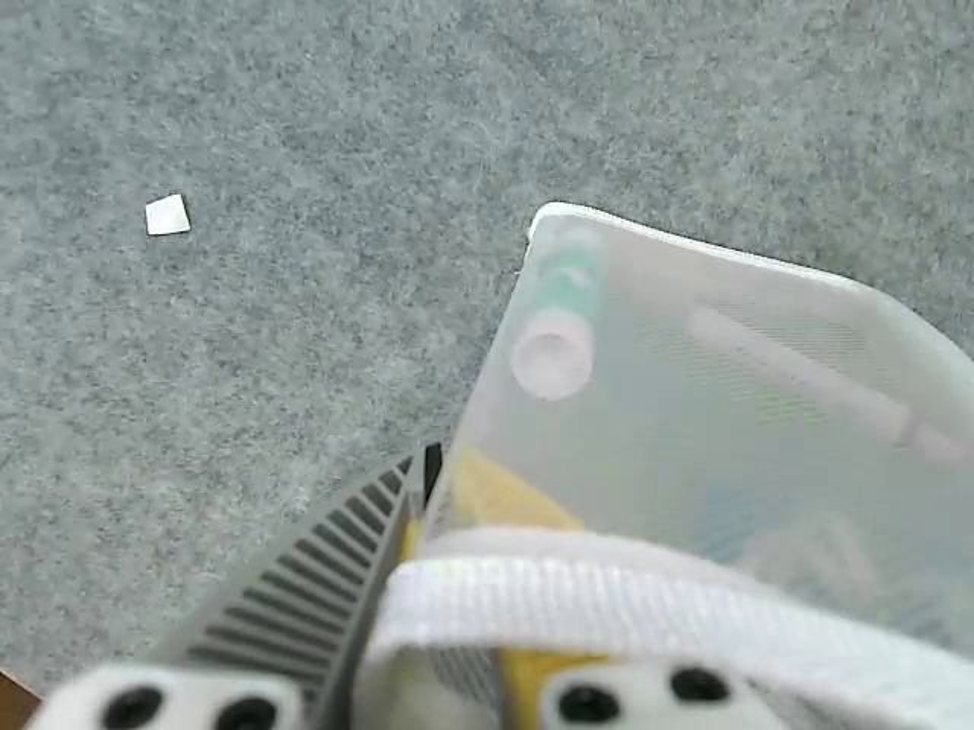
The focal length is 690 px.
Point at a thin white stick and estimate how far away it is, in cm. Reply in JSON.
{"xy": [807, 379], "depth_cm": 18.9}
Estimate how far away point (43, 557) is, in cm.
24.7
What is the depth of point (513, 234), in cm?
24.2
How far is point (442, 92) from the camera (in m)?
0.231
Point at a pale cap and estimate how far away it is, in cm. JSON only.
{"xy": [554, 327], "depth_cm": 17.8}
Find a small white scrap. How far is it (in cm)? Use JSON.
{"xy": [166, 215], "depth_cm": 23.3}
